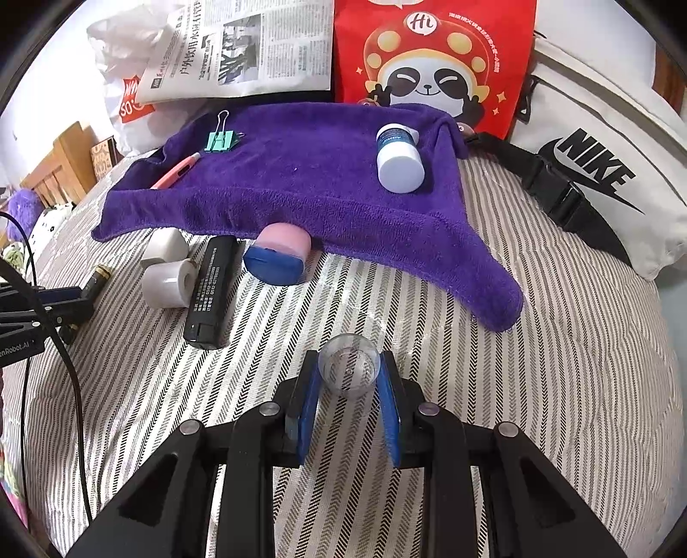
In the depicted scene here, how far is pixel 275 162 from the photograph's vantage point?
0.231m

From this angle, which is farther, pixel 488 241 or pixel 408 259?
pixel 488 241

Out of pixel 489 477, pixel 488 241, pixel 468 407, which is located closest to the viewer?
pixel 489 477

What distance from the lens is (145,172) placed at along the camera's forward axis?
0.212 meters

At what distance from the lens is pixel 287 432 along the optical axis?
0.234 feet

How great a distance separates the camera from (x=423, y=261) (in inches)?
5.72

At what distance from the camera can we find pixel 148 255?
0.451ft

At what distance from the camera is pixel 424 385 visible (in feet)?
0.393

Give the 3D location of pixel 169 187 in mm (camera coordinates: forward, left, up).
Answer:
(222, 194, 113)

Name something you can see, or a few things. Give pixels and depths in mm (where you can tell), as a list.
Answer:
- red panda bag [429, 65]
- small clear glass cup [349, 369]
- purple towel [300, 180]: 211 mm
- white-and-blue bottle [397, 155]: 173 mm
- green binder clip [221, 139]: 253 mm
- pink-and-blue eraser [278, 253]: 144 mm

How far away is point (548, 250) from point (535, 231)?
0.91 inches

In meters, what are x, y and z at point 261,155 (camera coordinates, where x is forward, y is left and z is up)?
(0.243, 0.093, 0.144)

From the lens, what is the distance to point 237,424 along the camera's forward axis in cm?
6.8

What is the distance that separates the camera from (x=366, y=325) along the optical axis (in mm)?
139

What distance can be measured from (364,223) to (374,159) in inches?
5.10

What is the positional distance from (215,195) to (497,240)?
8.11 inches

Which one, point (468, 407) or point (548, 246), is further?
point (548, 246)

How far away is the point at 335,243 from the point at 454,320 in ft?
0.273
